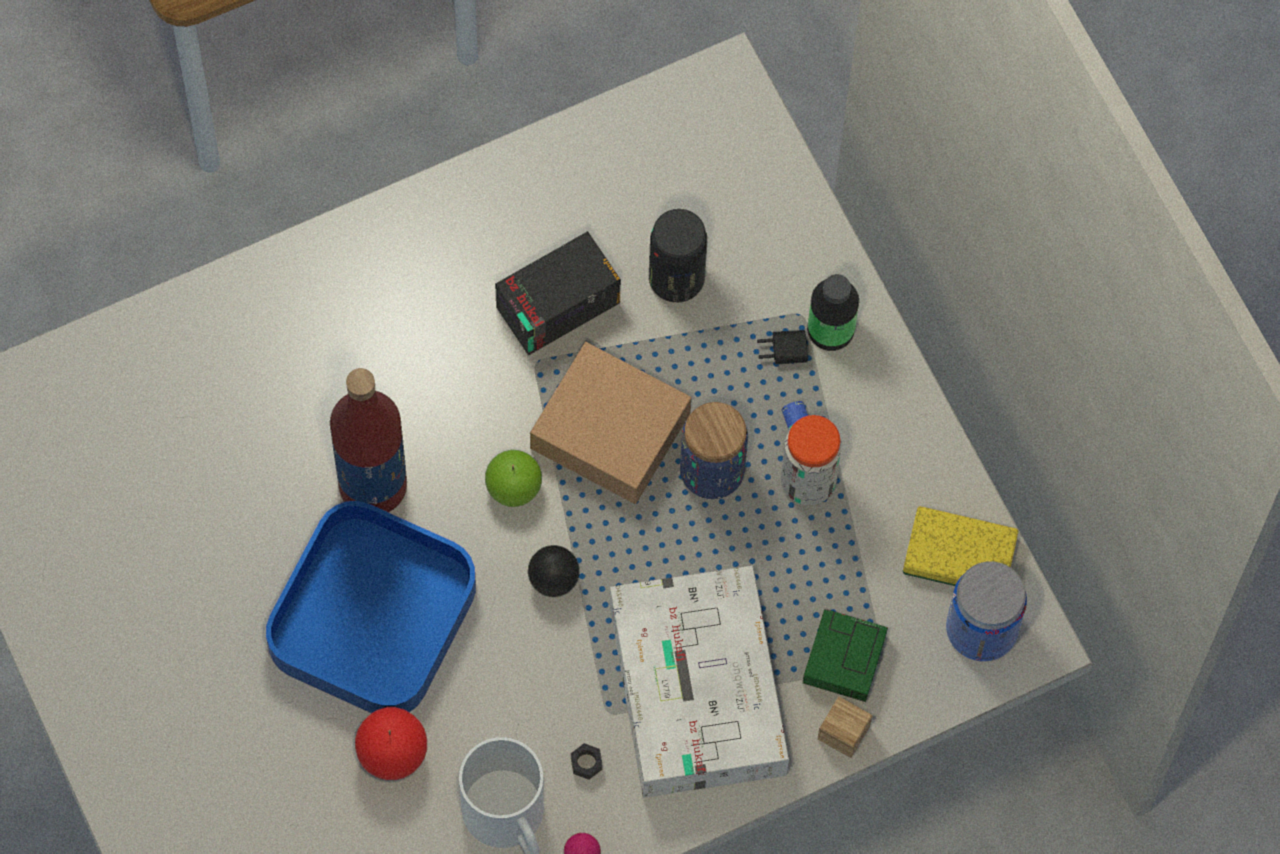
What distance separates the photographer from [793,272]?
4.816 m

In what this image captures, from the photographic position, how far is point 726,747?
179.04 inches

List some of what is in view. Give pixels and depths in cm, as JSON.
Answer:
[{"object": "jar", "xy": [986, 611], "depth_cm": 454.8}]

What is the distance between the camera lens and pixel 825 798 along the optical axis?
17.807 feet

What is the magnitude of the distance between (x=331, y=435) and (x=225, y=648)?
0.278 metres

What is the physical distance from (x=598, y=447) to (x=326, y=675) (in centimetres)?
38.7

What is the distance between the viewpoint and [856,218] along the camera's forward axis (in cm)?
547.8

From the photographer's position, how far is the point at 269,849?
4.561 metres

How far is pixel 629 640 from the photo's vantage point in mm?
4590

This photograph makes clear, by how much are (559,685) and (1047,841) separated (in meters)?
1.014

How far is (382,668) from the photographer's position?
4634 mm

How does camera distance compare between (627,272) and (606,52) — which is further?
(606,52)

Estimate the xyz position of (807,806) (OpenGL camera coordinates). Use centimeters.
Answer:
(21.3, -48.2, -542.3)

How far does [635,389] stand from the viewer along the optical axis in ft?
15.440

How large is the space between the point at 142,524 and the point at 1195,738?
1503 mm

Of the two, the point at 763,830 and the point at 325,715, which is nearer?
the point at 325,715

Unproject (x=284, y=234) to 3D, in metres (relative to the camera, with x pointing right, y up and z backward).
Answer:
(-0.401, 0.217, -4.824)

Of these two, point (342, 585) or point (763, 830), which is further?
point (763, 830)
